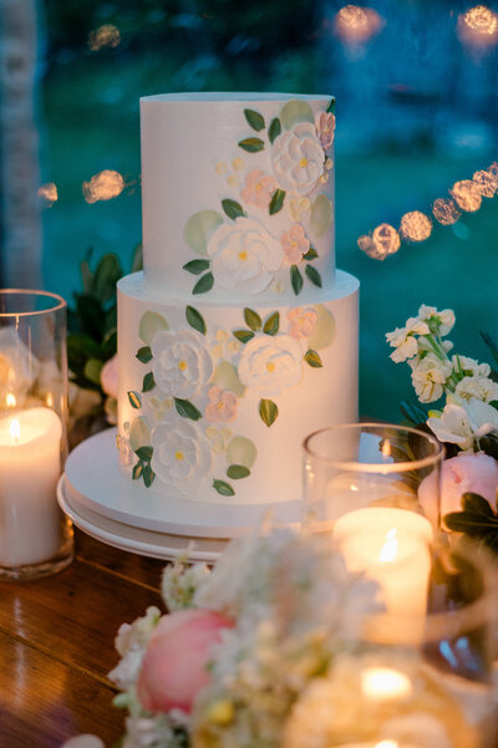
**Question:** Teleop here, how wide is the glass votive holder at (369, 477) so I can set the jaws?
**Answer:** ~0.10 meters

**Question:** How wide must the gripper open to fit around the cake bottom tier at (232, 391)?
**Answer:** ~0.19 meters

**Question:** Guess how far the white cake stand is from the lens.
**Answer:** ~1.21 meters

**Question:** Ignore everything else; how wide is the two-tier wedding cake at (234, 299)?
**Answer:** ~0.21 meters

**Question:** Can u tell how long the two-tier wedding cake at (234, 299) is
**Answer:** ~0.35 meters

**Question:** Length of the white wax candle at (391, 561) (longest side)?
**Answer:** ~0.09 meters

